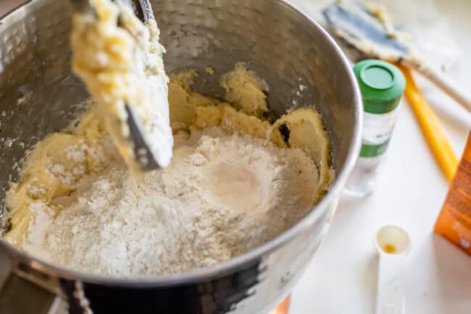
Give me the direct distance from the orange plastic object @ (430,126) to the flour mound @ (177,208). ~23.1 cm
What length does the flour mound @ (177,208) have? ~19.5 cm
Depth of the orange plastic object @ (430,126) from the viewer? ~62.7 cm
